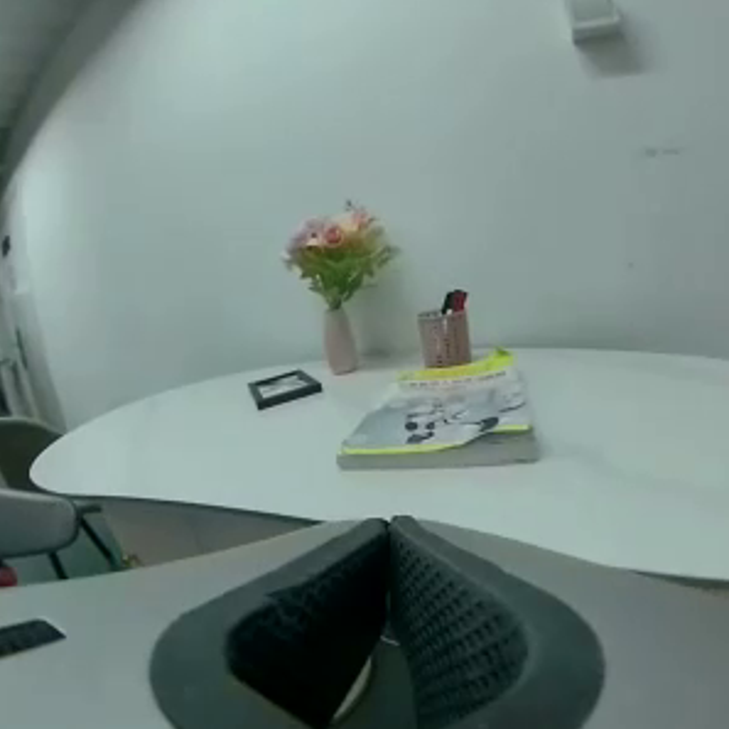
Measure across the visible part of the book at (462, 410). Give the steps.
Actual span ≈ 18.7 cm
Endpoints: (360, 424), (525, 403)
Apparent span = √((525 − 360)² + (424 − 403)²) = 166 px
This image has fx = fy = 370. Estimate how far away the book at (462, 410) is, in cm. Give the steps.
Depth = focal length × actual span / apparent span = 370 × 18.7 / 166 = 41.7 cm
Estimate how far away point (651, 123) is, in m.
0.514
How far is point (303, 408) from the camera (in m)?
0.564
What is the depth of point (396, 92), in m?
0.699
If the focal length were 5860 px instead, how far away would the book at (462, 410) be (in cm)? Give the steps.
Depth = focal length × actual span / apparent span = 5860 × 18.7 / 166 = 660.1 cm
